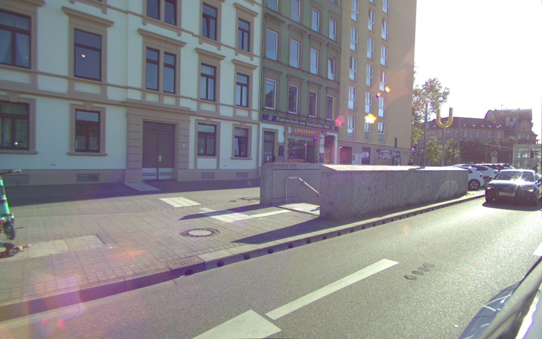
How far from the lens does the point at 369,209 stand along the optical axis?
8070mm

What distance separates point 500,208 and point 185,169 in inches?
565

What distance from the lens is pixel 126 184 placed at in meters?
12.9

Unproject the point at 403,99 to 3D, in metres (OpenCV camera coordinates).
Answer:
(16.19, -7.67, 33.35)

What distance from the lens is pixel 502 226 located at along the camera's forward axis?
6.98 m

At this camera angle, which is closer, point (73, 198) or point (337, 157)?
point (73, 198)

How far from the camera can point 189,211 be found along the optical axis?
7.69 m

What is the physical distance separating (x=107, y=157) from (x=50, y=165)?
7.29 ft

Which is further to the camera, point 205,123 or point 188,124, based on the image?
point 205,123

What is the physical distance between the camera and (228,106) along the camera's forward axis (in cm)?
1793

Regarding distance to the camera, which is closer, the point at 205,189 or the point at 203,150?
the point at 205,189

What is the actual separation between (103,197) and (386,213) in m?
8.94

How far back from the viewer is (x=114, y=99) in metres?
13.5

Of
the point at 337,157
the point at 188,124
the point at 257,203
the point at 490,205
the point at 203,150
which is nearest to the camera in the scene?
the point at 257,203

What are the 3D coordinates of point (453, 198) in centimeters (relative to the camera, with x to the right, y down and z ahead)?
(770, 127, 1162)

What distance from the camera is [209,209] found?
798cm

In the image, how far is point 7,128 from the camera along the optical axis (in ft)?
38.6

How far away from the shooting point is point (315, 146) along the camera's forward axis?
78.2 ft

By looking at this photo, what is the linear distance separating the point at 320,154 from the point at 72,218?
64.6ft

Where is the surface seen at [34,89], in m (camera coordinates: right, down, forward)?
(-9.63, -3.06, 11.61)

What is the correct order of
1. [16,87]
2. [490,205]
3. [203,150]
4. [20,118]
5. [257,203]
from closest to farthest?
[257,203], [490,205], [16,87], [20,118], [203,150]

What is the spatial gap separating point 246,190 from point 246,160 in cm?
634

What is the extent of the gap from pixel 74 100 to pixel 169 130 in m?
4.54
